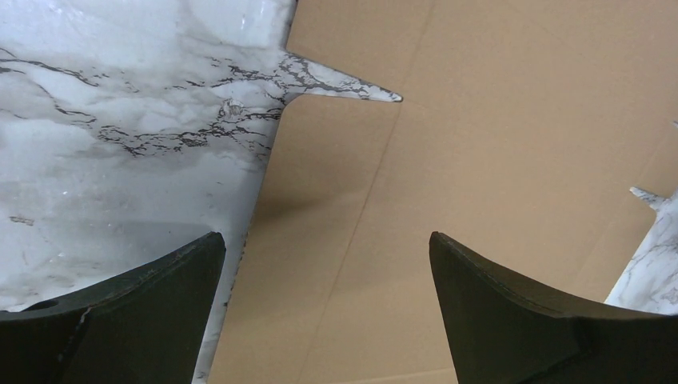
viewer distance to the point at [293, 170]	157 mm.
viewer distance to the point at [433, 178]	193 mm.
viewer distance to the point at [58, 21]	105 mm.
